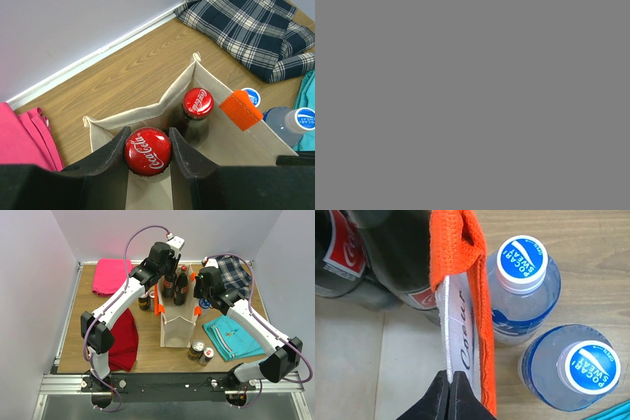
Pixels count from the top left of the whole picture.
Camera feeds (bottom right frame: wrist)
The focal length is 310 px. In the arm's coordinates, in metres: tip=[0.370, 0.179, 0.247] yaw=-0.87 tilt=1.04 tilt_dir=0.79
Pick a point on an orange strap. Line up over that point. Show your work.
Orange strap: pixel (462, 243)
Going straight down, the gripper lands at: (488, 384)
Offset right in the image ≈ 0.010 m, after correcting for the viewing angle (in raw pixels, the point is left of the landing spot)
Offset up in the image ≈ 0.058 m
Image right, in the arm's axes = (cos(yaw), sin(yaw)) = (cos(-0.87), sin(-0.87)) = (0.645, -0.764)
Image up, in the arm's axes = (-sin(yaw), cos(yaw)) = (0.764, 0.645)
Move = offset right × image right + offset up × image up = 0.010 × (0.645, -0.764) + 0.058 × (0.764, 0.645) = (0.051, 0.030) m
New position = tip + move = (0.370, 0.179) + (0.051, 0.030) = (0.421, 0.209) m
Distance to move = √(0.051² + 0.030²) = 0.059 m
Lined up already (within 0.02 m)? 0.059 ≥ 0.02, so no
